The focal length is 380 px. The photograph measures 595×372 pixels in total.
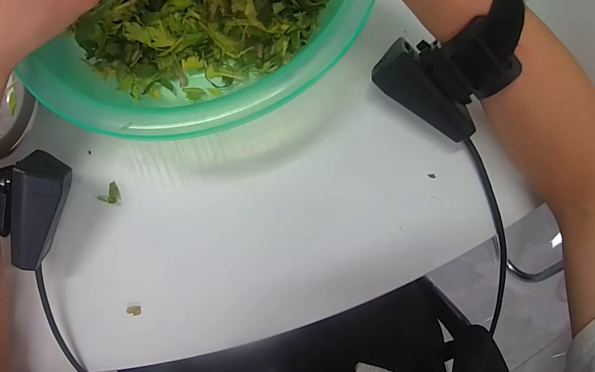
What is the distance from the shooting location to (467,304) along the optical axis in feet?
3.058

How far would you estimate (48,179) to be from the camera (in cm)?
17.2

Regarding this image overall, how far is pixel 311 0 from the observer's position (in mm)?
211

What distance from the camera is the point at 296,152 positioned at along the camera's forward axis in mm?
241

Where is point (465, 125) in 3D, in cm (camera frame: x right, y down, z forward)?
(10.5, -3.2, 21.9)

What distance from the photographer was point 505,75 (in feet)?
0.526

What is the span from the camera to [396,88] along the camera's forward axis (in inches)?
8.46

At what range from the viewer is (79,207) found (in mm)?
231

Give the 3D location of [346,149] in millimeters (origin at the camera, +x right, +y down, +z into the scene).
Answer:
(31, -23, 243)

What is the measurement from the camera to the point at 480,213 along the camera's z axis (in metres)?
0.247

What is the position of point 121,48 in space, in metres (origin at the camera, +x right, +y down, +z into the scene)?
(-0.114, -0.086, 0.217)

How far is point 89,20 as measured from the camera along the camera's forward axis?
0.197m
